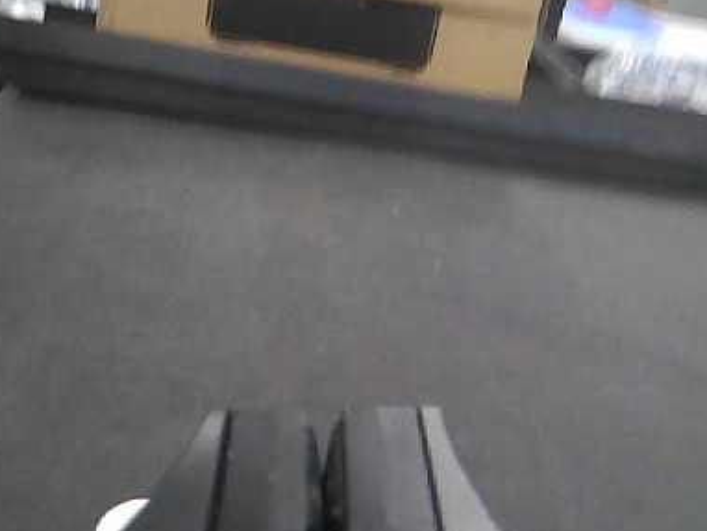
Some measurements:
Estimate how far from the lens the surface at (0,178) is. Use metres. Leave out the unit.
0.755
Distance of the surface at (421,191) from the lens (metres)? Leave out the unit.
0.895
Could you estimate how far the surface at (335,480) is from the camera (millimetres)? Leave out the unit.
98
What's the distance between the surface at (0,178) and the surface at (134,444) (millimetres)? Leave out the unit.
373
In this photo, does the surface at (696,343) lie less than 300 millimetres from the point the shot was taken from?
no
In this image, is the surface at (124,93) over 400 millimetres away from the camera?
yes
